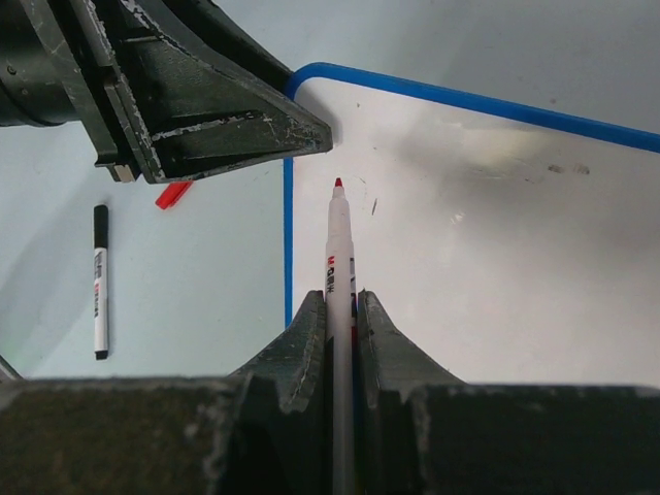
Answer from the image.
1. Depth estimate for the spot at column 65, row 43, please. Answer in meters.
Maybe 0.167 m.
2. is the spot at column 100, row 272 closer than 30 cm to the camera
no
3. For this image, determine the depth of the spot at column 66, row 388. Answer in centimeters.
Roughly 3.5 cm.
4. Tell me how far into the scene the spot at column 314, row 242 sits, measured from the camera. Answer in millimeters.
Its depth is about 261 mm.
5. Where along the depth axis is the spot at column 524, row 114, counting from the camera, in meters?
That's 0.177 m.
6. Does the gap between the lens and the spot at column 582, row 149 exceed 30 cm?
no
